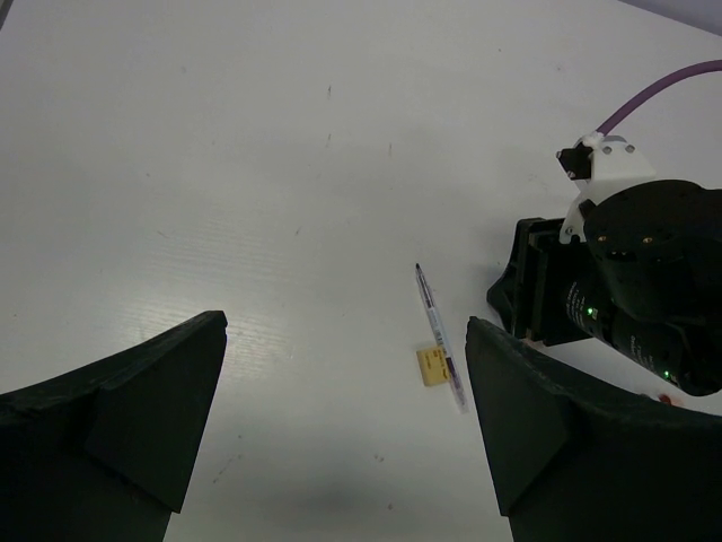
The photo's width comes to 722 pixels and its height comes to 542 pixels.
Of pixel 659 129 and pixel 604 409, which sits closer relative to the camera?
pixel 604 409

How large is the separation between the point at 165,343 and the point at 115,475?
3.4 centimetres

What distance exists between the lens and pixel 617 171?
11.61 inches

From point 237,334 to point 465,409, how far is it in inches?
8.45

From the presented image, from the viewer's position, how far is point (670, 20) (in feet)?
2.01

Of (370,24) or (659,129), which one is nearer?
(370,24)

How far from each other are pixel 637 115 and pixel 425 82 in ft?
0.94

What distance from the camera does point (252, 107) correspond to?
1.402 ft

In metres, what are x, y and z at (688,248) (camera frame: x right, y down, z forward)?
(0.153, -0.012, 0.205)

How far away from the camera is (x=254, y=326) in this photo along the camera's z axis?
378 mm

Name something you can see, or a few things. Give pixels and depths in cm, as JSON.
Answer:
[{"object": "yellow block", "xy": [429, 365], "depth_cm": 39.7}]

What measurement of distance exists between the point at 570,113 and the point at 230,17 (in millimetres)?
397

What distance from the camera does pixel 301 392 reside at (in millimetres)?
374

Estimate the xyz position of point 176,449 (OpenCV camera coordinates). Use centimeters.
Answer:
(-4.7, 4.5, 11.3)

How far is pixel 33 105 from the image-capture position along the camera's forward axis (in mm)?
379

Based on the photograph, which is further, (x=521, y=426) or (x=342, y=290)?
(x=342, y=290)

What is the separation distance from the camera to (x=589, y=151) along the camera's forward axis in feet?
1.00

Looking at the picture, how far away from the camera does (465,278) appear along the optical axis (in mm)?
437
